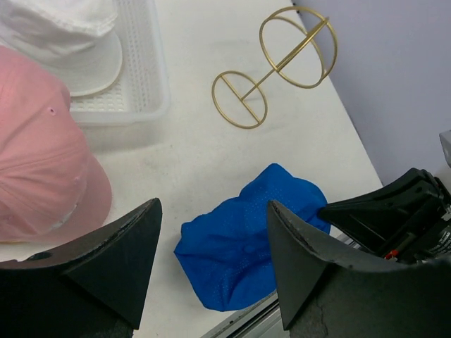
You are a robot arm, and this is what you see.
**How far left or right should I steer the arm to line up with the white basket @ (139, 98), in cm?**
14.3 left

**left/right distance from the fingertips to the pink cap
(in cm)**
13.7 left

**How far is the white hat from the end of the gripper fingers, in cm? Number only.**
33.3

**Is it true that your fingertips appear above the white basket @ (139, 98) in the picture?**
no

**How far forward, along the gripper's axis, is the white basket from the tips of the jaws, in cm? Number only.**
31.3

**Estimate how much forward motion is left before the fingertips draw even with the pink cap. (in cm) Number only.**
5.0

